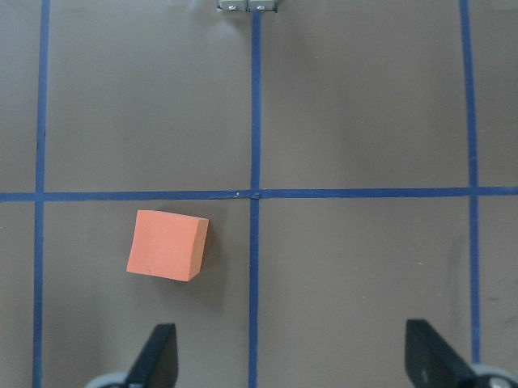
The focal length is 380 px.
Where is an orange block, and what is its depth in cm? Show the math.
Pixel: (167, 246)
Opposite edges: (162, 276), (173, 213)
Span in pixels = √((173 − 162)² + (276 − 213)²) = 64 px
Real span ≈ 6.0 cm
Distance from the camera = focal length × real span / span in pixels = 380 × 6.0 / 64 = 35.6 cm
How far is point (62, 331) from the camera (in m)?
0.414
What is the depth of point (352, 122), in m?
0.420
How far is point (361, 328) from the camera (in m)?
0.409
